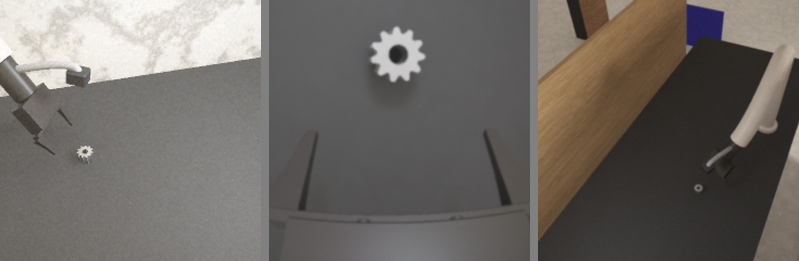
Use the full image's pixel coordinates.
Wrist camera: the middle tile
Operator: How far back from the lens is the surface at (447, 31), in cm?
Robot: 17.1 cm
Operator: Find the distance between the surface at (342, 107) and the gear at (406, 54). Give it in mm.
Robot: 57 mm
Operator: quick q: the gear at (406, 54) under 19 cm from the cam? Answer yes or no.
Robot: yes
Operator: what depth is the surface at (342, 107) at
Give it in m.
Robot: 0.169 m
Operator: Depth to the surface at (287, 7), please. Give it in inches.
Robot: 5.6 in
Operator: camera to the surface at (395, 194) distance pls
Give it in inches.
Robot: 7.7 in
